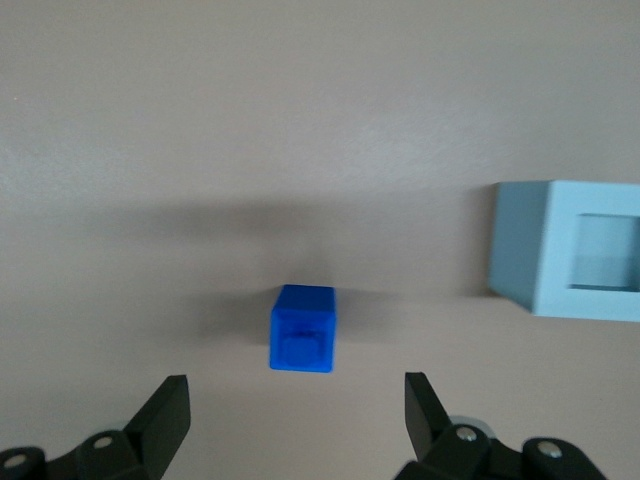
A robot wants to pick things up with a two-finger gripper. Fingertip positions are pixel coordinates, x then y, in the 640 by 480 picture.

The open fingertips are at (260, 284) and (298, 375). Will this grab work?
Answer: Yes

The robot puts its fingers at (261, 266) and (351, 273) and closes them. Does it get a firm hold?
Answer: No

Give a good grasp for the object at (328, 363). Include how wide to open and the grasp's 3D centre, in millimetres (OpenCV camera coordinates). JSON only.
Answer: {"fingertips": [[261, 325], [349, 328]], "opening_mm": 67, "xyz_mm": [-15, 66, 295]}

